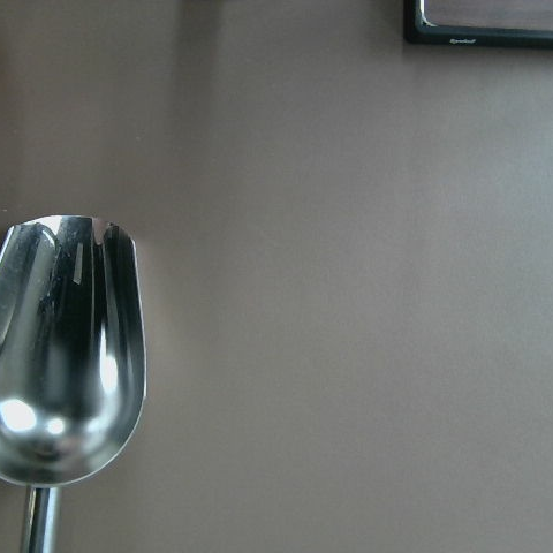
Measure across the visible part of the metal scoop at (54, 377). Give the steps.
True size ~ 14.8 cm
Endpoints: (22, 485), (101, 221)
Size in pixels = sqrt((101 - 22)**2 + (485 - 221)**2) = 276 px
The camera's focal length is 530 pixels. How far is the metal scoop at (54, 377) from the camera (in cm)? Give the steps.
Distance from the camera = focal length * true size / size in pixels = 530 * 14.8 / 276 = 28.4 cm
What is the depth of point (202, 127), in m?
0.324
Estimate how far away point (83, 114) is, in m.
0.317
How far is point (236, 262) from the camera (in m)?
0.327
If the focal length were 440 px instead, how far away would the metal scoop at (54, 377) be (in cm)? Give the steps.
Distance from the camera = focal length * true size / size in pixels = 440 * 14.8 / 276 = 23.6 cm
